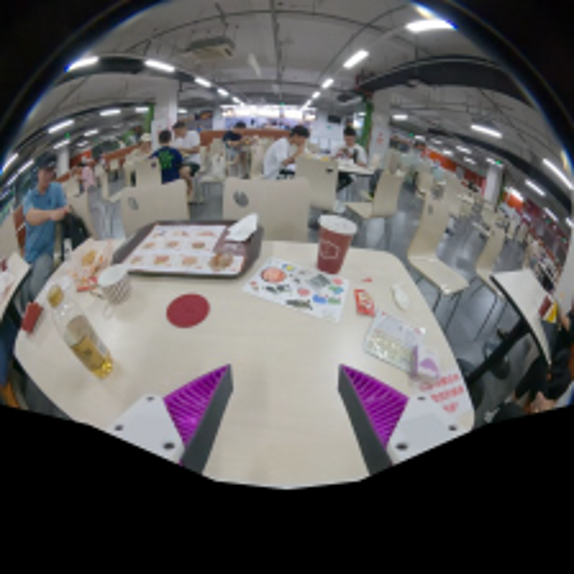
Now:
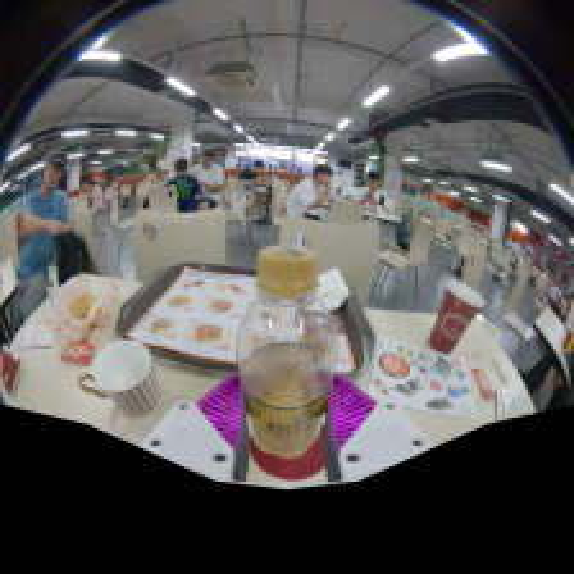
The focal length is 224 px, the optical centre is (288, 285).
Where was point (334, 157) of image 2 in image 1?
[323, 113]
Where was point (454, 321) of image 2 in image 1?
[325, 245]
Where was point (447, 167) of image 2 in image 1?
[438, 127]
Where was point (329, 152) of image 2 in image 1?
[317, 108]
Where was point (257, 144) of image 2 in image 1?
[244, 105]
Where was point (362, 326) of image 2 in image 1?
[253, 249]
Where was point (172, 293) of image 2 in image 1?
[146, 241]
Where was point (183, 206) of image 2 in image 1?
[165, 176]
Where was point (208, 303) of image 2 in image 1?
[165, 244]
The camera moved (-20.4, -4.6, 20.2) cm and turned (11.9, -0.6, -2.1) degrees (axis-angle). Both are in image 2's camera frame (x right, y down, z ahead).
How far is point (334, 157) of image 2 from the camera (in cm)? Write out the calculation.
In image 1: (323, 113)
Lens distortion: too large to triangulate
Depth ≈ 660.7 cm
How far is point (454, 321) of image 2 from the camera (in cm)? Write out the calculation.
In image 1: (325, 245)
Lens distortion: too large to triangulate
Depth ≈ 31.1 cm
